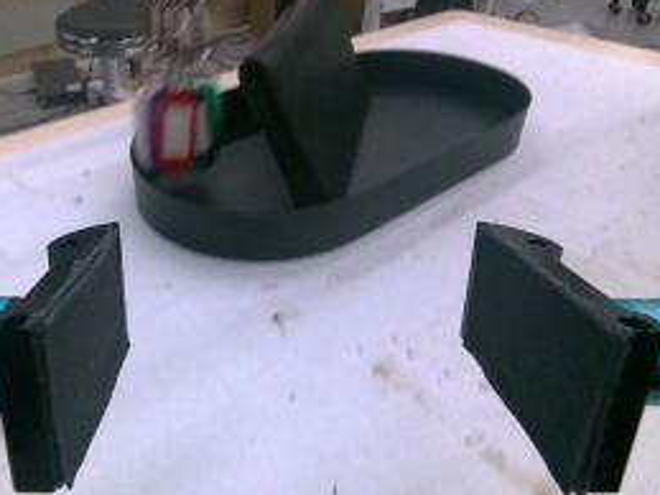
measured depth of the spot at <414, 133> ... 41.6 cm
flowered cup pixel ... No flowered cup in this image
